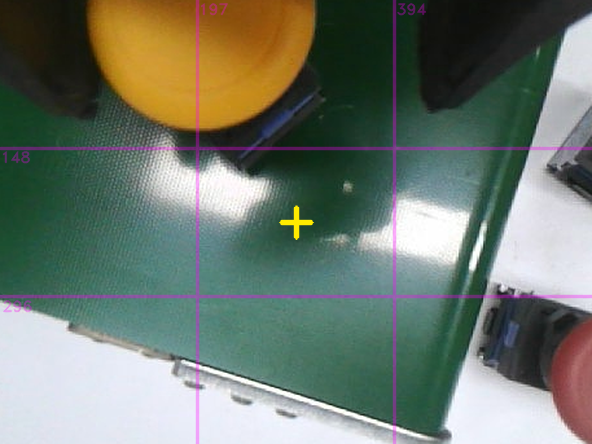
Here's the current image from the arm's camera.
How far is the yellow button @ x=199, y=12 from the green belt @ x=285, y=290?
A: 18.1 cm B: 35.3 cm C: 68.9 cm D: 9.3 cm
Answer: D
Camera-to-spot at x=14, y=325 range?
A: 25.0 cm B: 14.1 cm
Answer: A
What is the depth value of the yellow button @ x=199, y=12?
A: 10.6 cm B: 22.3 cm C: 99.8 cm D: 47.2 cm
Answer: A
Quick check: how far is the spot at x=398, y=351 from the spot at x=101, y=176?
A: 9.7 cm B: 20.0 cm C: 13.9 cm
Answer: A
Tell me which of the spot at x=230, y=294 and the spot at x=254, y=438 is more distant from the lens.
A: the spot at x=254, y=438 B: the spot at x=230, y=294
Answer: A
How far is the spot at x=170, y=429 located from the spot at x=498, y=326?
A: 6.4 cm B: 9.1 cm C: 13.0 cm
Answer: C
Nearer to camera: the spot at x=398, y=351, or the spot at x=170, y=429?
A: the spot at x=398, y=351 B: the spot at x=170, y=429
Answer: A
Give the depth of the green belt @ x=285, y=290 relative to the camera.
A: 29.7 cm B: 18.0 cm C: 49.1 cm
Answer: B
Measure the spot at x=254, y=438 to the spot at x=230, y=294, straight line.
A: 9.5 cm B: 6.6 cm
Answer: A
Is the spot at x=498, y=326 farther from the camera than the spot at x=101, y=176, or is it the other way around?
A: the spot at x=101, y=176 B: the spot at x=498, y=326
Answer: B
